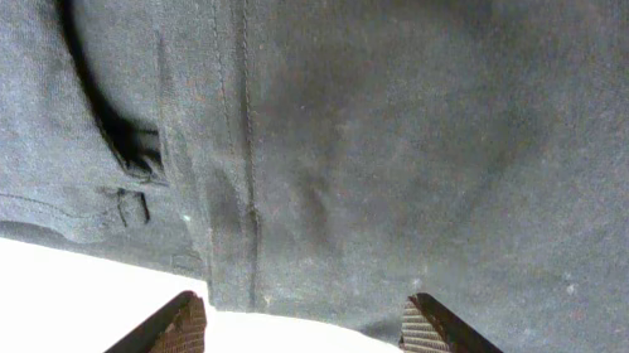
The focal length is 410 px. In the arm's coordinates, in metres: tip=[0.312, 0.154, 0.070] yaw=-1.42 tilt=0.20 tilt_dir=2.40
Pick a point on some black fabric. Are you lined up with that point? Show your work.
Black fabric: at (395, 116)
Going straight down, the gripper lands at: (331, 163)
Offset right in the picture ≈ 0.020 m
Offset up in the picture ≈ 0.021 m
Picture right, in the arm's axes = (cos(yaw), sin(yaw)) = (cos(-1.42), sin(-1.42)) = (0.150, -0.989)
Picture up, in the arm's axes = (-sin(yaw), cos(yaw)) = (0.989, 0.150)
Move = offset right * picture right + offset up * picture up = 0.020 * (0.150, -0.989) + 0.021 * (0.989, 0.150) = (0.024, -0.017) m
Target = tip + move = (0.312, 0.154) + (0.024, -0.017) = (0.336, 0.137) m
Length of the move = sqrt(0.024^2 + (-0.017)^2) = 0.029 m
Lined up (within 0.02 m)? 0.029 >= 0.02, so no
